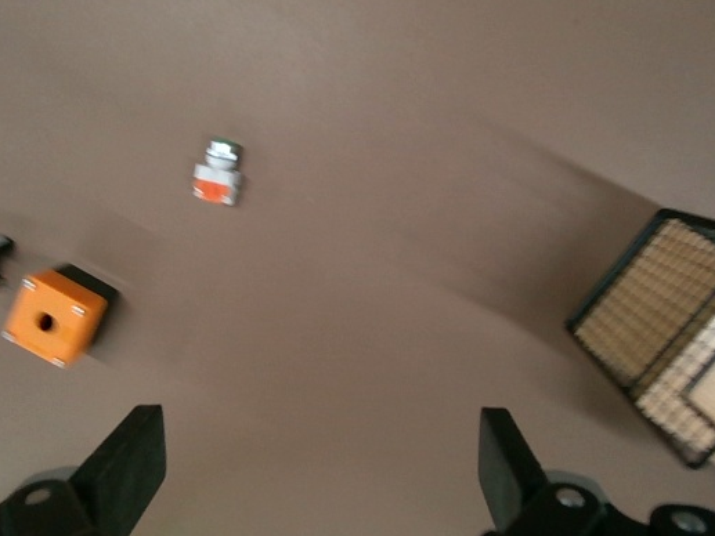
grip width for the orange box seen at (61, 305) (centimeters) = 8
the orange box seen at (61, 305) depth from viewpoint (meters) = 0.55
